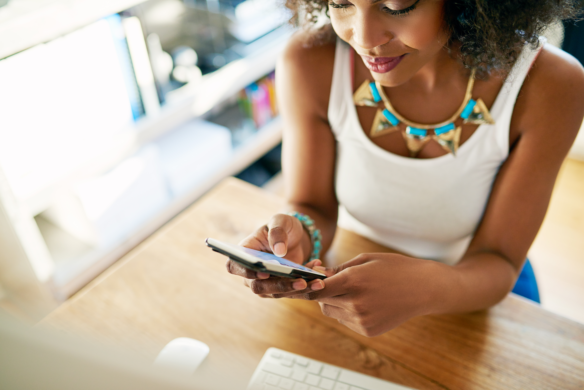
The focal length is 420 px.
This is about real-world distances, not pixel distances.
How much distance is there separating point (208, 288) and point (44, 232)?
1118mm

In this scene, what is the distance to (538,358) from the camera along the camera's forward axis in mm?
643

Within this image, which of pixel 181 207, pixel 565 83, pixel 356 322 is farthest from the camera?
pixel 181 207

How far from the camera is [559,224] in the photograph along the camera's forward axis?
1.87 metres

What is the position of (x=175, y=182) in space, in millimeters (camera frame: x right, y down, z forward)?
(-470, -53, 1699)

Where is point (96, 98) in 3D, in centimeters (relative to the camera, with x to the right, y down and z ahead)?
(-61, -30, 131)

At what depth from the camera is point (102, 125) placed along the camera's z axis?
1.36m

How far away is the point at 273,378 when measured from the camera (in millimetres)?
622

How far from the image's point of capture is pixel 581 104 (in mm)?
716

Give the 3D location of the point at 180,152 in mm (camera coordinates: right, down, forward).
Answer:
(-455, -171, 1709)

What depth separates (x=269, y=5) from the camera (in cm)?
153

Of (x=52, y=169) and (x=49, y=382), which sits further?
(x=52, y=169)

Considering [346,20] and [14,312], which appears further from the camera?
[14,312]

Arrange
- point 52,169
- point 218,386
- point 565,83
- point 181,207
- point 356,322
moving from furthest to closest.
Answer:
point 181,207 > point 52,169 > point 565,83 > point 356,322 > point 218,386

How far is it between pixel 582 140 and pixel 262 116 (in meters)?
1.63

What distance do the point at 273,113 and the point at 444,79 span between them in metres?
1.39

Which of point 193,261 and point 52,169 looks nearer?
point 193,261

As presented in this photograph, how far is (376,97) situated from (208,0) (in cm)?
121

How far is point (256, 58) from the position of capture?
1.83 m

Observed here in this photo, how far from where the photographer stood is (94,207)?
141 centimetres

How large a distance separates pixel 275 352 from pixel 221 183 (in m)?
0.51

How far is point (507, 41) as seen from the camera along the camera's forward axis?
2.10 ft

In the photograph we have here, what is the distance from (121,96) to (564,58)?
1227 millimetres
